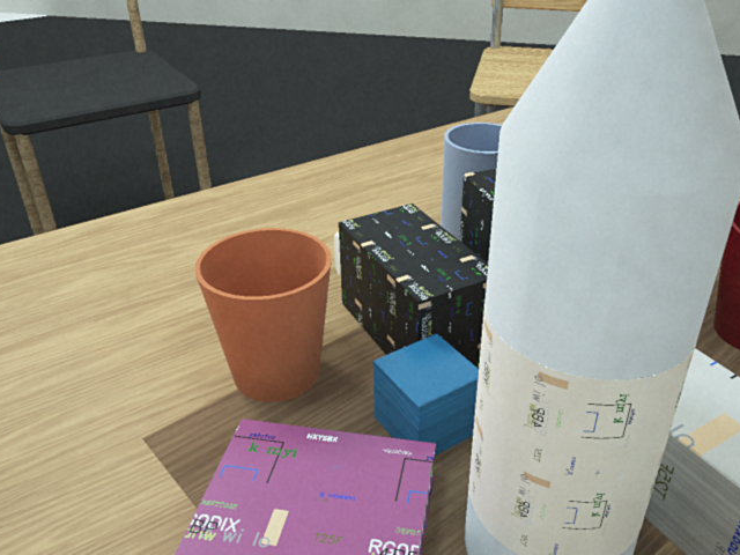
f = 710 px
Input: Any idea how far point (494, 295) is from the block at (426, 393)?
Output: Around 14 cm.
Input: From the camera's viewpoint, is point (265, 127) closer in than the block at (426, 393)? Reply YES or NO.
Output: NO.
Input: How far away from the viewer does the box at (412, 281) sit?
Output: Close to 46 cm.
